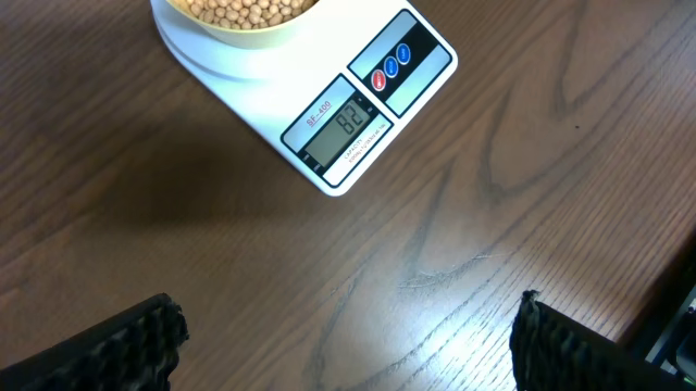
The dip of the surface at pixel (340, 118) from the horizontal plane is 8 deg.
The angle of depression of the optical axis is 83 deg.
